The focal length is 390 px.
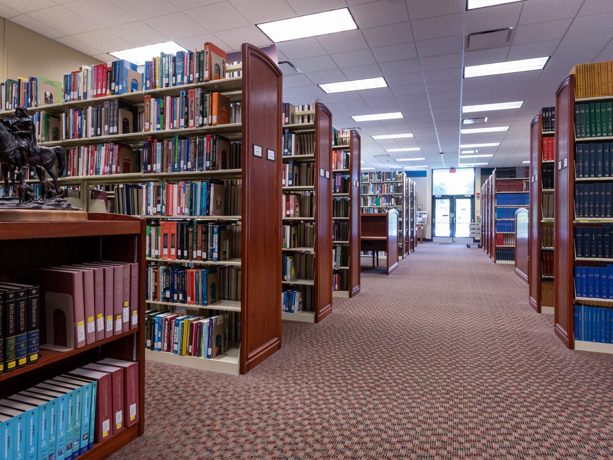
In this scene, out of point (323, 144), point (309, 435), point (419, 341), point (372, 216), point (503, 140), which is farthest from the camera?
point (503, 140)

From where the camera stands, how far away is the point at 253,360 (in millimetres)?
2896

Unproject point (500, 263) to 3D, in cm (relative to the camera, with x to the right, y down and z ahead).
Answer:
(478, 82, 975)

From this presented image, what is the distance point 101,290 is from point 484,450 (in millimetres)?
1928

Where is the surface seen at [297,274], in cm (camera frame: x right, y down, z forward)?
(-11, 51, 454)

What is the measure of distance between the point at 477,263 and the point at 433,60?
551 centimetres

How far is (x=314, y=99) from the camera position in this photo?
320 inches

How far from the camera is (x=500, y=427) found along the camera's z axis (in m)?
2.11

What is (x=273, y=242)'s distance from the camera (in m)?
3.24

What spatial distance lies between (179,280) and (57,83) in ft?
9.33

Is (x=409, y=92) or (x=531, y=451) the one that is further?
(x=409, y=92)

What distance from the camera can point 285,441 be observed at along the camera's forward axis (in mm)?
1951

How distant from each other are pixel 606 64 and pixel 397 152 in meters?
11.2

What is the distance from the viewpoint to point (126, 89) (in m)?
3.34

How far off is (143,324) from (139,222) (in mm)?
499

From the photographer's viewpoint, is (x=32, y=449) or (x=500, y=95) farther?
(x=500, y=95)

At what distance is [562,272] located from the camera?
363 centimetres

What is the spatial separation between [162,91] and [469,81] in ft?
19.3

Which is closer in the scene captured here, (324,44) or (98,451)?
(98,451)

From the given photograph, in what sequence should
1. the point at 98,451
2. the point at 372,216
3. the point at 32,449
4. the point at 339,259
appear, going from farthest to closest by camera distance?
the point at 372,216 > the point at 339,259 > the point at 98,451 > the point at 32,449

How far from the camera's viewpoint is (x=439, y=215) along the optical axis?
1912 cm

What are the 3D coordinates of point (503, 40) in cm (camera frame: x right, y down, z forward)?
(271, -262, 537)

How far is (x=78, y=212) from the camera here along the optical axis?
66.0 inches
